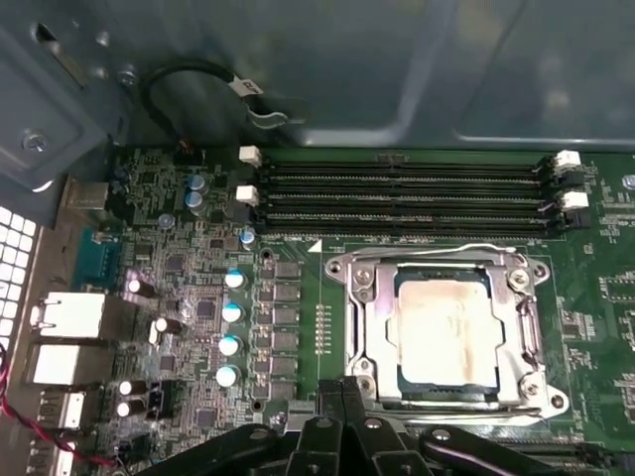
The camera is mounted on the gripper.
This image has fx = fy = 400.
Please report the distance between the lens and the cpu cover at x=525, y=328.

168 mm.

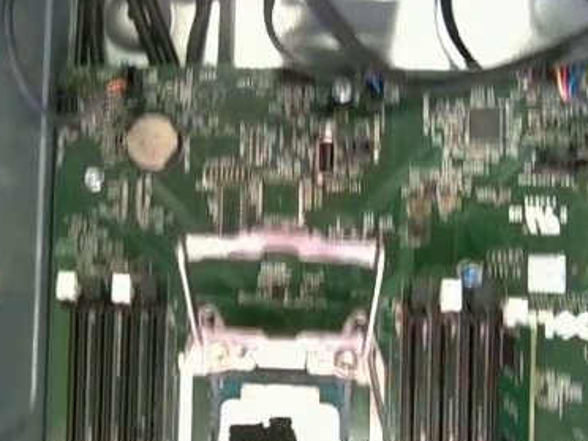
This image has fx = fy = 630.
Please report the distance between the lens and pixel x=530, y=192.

236 mm.

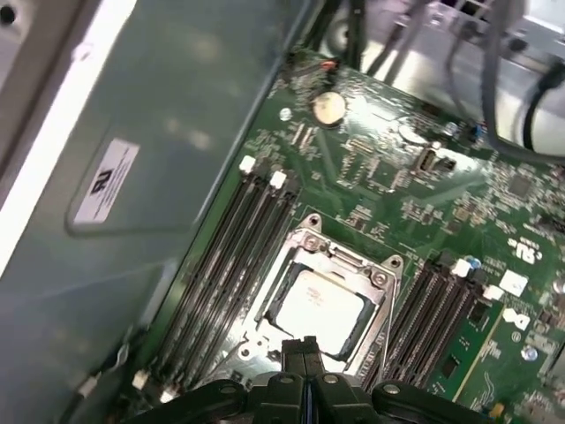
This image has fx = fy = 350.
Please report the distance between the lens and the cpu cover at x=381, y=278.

209 mm.

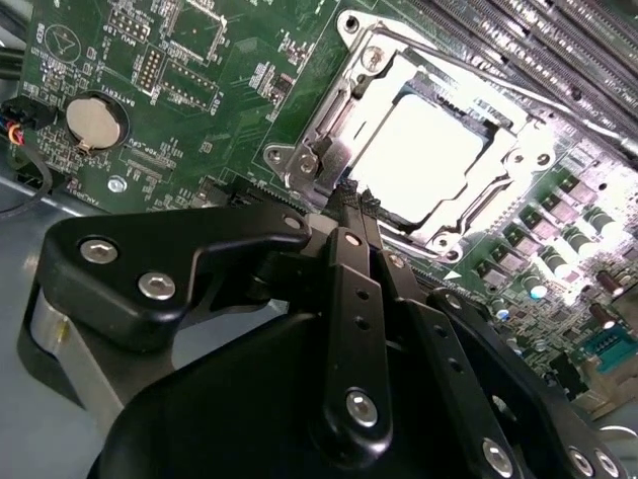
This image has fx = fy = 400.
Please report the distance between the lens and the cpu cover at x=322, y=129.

151 mm.

